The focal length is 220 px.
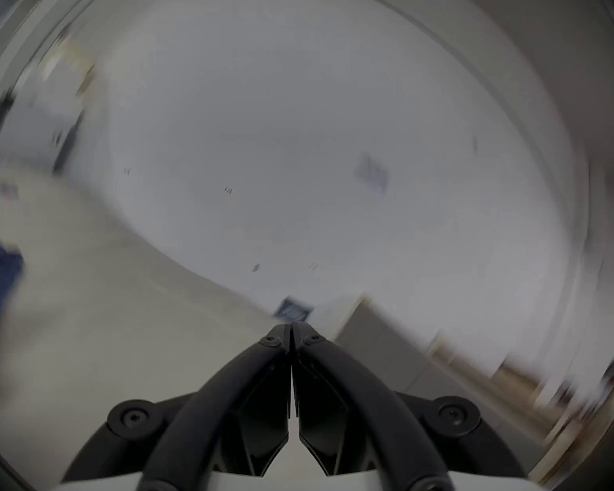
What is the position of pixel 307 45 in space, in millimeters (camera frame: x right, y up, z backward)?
(26, 1309, -1085)

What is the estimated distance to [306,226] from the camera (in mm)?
1224

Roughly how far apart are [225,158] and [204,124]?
0.25 meters

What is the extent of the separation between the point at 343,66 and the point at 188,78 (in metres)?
1.01

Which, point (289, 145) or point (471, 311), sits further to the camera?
point (471, 311)

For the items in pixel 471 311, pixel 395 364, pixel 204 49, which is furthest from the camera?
pixel 471 311

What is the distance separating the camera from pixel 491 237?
1530 millimetres

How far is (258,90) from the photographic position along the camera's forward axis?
1081 millimetres

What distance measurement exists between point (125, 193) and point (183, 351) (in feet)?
3.53

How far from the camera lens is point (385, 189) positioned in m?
1.29

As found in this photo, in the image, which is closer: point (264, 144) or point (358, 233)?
point (264, 144)

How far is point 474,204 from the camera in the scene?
1.45 metres

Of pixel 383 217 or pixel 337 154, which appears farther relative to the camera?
pixel 383 217

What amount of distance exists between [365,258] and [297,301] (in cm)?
47.3

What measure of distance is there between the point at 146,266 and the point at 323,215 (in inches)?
36.26

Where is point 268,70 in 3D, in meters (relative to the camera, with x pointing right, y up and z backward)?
(-0.221, 1.058, -1.072)

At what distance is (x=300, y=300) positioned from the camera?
125.7 centimetres

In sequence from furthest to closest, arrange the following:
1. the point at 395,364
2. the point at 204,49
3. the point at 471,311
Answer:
the point at 471,311 → the point at 204,49 → the point at 395,364

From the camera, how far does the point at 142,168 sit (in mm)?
1014

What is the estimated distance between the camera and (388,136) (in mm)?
1254

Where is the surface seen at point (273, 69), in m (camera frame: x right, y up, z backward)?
(-0.193, 1.070, -1.076)

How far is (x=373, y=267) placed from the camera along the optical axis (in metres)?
1.32

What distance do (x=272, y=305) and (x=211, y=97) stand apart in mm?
1272
